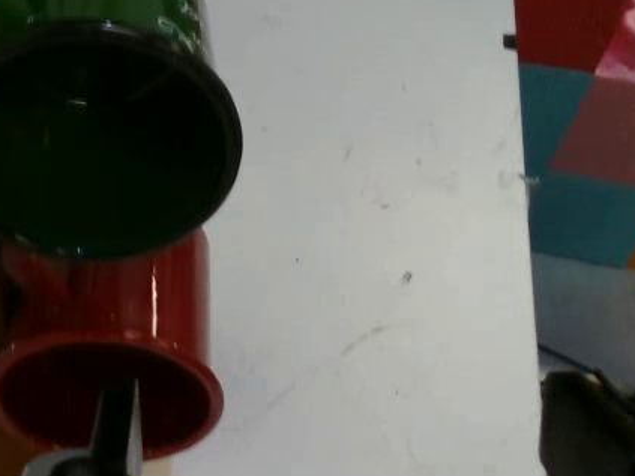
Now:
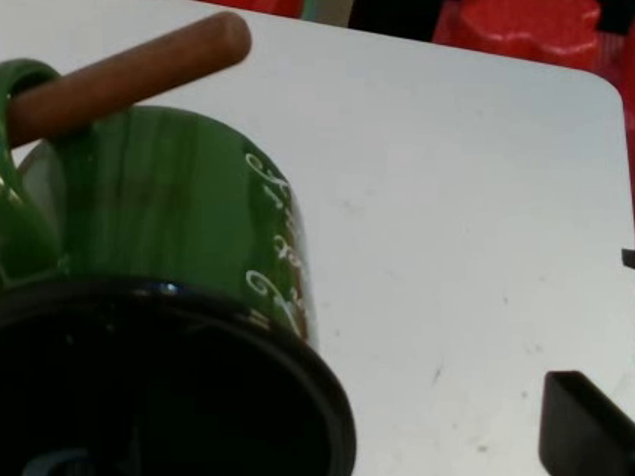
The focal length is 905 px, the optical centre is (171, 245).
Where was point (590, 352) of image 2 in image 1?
[474, 123]
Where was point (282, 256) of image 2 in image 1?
[184, 11]
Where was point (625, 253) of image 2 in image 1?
[505, 37]
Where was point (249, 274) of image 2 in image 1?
[160, 19]
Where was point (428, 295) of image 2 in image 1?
[338, 90]
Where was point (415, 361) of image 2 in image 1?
[328, 144]
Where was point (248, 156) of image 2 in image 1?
out of view
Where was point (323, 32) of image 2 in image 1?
out of view
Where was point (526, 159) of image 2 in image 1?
out of view
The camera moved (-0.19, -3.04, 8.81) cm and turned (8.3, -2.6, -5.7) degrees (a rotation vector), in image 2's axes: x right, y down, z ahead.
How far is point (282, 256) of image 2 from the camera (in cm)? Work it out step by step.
Match in image 1: (184, 11)
Lens distortion: small
Corrected for the turn = (184, 11) rotated by (-8.3, 2.6, 5.7) degrees = (240, 151)
Disparity in y = 151 − 256 = -105 px
Pixels from centre = 151 − 245 = -94 px
Depth = (focal length × move down − pixels from centre × move ahead) / disparity = (905 × (-3.04) − (-94) × 8.81) / (-105) = (-2751.2 − (-828.14)) / (-105) = -1923.06 / (-105) = 18.3 cm
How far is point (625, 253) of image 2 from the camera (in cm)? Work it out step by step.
Match in image 1: (505, 37)
Lens distortion: too large to triangulate
Estimated depth ≈ 54.3 cm
